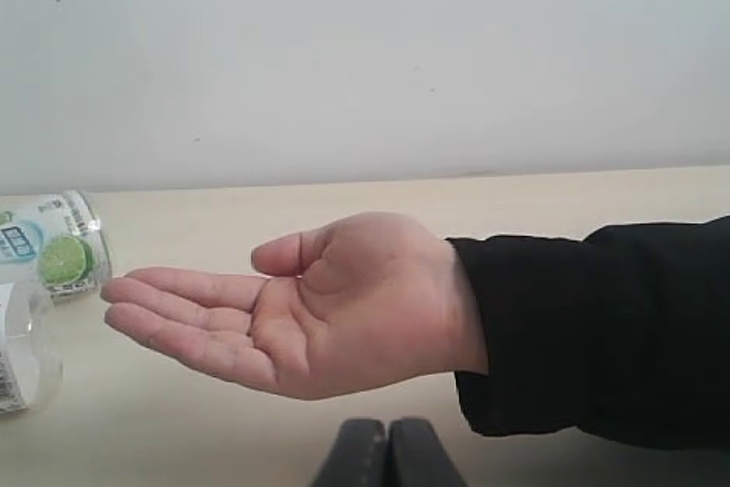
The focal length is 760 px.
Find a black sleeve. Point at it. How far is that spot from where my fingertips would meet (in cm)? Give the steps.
Where the fingertips would meet: at (392, 477), depth ≈ 12.0 cm
Black sleeve: at (726, 332), depth ≈ 27.7 cm
Ahead = object depth − fingertip depth = 27.7 − 12.0 = 15.7 cm
Right of the fingertips ≈ 12.3 cm
Down from the fingertips ≈ -0.9 cm
Total distance = √(ahead² + right² + down²) = √(15.7² + 12.3² + (-0.9)²) = 20.0 cm
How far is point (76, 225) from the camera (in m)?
0.472
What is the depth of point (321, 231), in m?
0.318
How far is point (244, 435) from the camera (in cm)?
41.1
